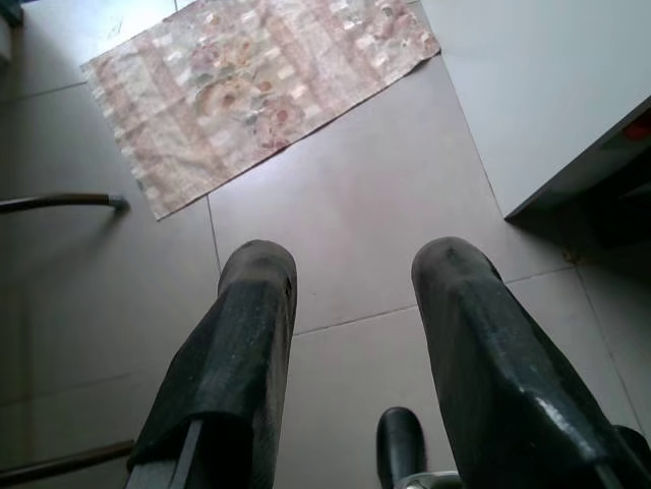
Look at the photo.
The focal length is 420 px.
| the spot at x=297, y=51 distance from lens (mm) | 800 |
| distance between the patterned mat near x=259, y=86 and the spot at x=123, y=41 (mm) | 315 |
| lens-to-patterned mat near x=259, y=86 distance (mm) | 788 |
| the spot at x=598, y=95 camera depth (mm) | 400 |
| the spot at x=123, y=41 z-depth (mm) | 839 |
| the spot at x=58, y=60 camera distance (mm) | 846 |
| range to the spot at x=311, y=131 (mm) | 760 |
